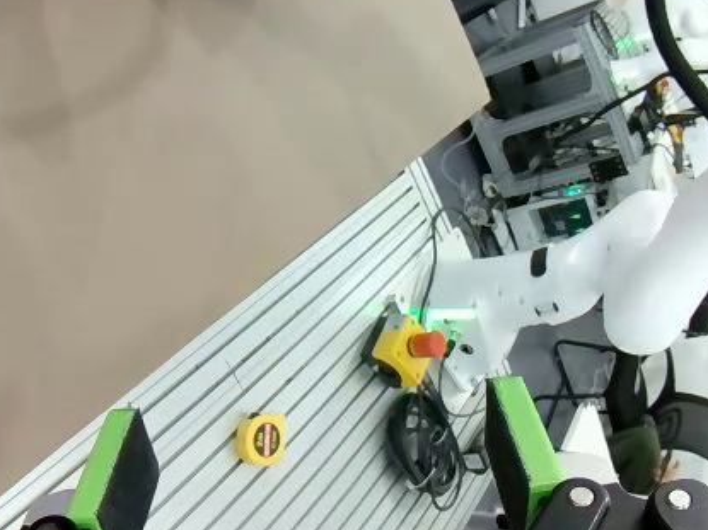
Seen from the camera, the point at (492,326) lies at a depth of 93 centimeters.
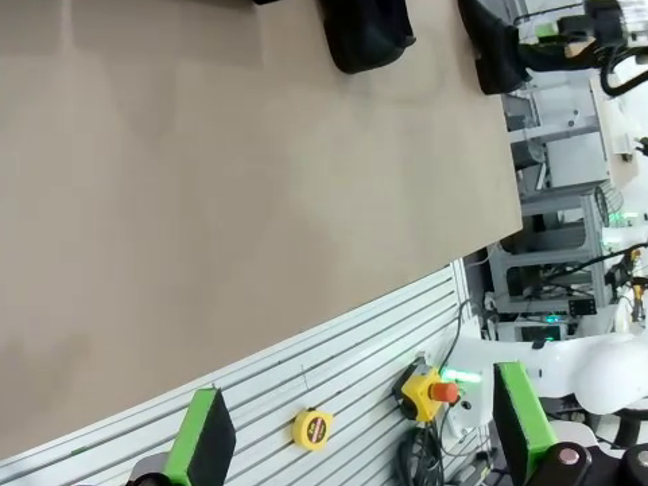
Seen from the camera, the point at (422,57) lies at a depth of 77 centimeters.
